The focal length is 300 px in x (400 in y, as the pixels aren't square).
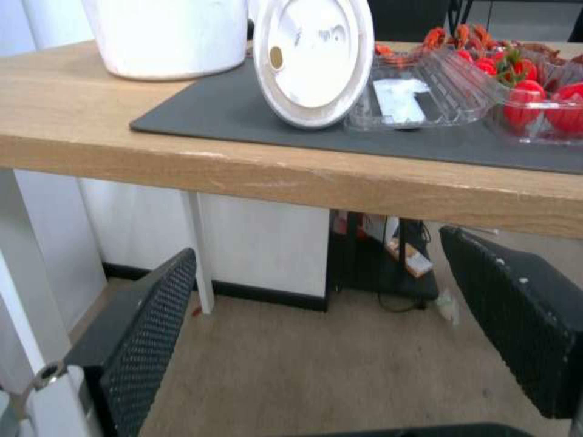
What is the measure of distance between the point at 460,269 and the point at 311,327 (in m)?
0.988

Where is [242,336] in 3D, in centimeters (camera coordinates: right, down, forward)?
(-16.7, 29.2, 101.8)

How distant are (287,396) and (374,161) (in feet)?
2.631

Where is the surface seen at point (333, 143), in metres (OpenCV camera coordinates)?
(0.032, -0.045, 0.221)

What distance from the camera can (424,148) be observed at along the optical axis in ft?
0.707

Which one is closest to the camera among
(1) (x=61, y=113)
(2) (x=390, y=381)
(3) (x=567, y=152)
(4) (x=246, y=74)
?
(3) (x=567, y=152)

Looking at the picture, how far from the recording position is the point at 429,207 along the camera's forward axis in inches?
7.46

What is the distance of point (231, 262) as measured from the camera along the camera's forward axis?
3.568 feet

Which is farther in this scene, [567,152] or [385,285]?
[385,285]

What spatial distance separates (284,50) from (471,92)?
6.00 inches

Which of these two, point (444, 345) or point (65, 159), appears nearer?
point (65, 159)

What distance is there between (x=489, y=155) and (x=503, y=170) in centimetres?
1.6

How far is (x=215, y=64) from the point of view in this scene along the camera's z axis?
375 mm

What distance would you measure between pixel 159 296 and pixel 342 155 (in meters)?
0.151

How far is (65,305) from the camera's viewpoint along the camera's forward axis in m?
1.011

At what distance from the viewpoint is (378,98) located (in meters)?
0.286

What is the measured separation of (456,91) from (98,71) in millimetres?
440

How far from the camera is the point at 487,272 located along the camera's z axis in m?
0.091

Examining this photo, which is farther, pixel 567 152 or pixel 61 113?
pixel 61 113

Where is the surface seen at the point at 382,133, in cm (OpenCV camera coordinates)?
(7.2, -5.3, 23.3)

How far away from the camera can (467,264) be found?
0.102m

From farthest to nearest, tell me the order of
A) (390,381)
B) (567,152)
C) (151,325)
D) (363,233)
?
(363,233), (390,381), (567,152), (151,325)

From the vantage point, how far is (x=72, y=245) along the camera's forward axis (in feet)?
3.320
